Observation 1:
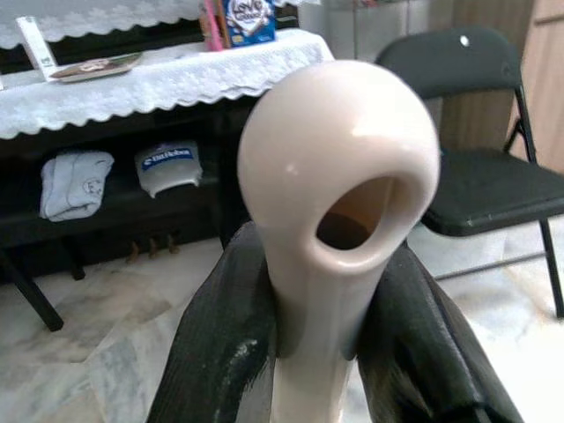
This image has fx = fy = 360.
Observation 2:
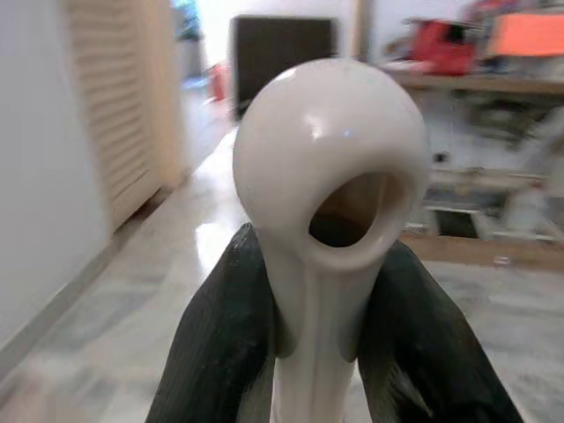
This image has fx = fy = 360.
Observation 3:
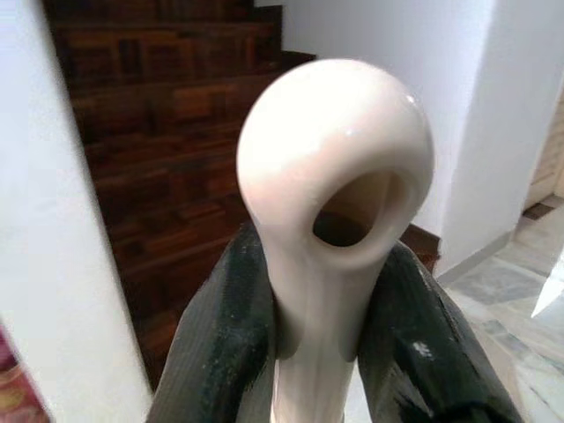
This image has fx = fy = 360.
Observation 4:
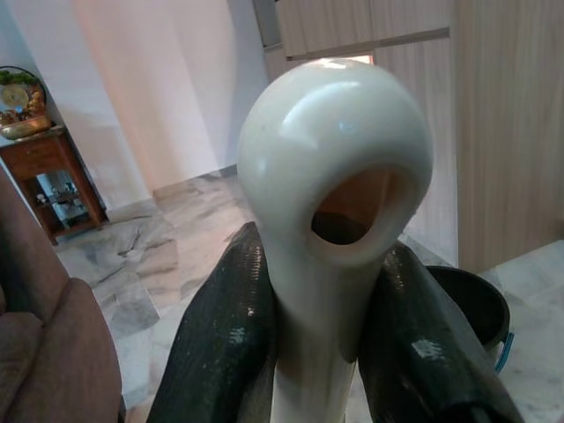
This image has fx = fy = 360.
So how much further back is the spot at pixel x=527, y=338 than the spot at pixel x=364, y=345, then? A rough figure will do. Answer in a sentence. With the spot at pixel x=364, y=345 set to zero depth, the spot at pixel x=527, y=338 sits at 91 cm.
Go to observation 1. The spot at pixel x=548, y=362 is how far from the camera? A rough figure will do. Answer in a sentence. The spot at pixel x=548, y=362 lies at roughly 88 cm from the camera.
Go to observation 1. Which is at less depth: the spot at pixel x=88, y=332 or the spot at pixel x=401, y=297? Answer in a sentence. Between the spot at pixel x=401, y=297 and the spot at pixel x=88, y=332, the nearer to the camera turns out to be the spot at pixel x=401, y=297.
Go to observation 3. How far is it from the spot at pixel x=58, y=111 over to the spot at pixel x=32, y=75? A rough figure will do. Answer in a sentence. Measured in 3D, the distance from the spot at pixel x=58, y=111 to the spot at pixel x=32, y=75 is 4 cm.
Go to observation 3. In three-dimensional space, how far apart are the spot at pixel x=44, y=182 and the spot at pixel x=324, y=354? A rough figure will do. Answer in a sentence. The spot at pixel x=324, y=354 lies at a distance from the spot at pixel x=44, y=182 of about 45 cm.
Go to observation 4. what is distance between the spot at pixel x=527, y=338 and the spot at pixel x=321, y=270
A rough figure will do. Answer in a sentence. The segment joining the spot at pixel x=527, y=338 and the spot at pixel x=321, y=270 has a length of 119 cm.
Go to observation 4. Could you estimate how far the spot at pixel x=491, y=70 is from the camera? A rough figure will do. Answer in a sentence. The camera is separated from the spot at pixel x=491, y=70 by 97 cm.
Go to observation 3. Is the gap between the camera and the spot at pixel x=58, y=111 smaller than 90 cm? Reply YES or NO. YES
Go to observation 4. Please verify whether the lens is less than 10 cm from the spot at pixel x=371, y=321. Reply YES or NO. YES
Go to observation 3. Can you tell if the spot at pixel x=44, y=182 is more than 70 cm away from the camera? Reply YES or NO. NO
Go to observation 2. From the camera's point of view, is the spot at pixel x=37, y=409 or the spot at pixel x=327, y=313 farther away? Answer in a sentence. Between the spot at pixel x=327, y=313 and the spot at pixel x=37, y=409, the one lying at greater depth is the spot at pixel x=37, y=409.
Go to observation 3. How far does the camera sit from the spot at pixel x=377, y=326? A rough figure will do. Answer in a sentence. The spot at pixel x=377, y=326 is at a depth of 7 cm.
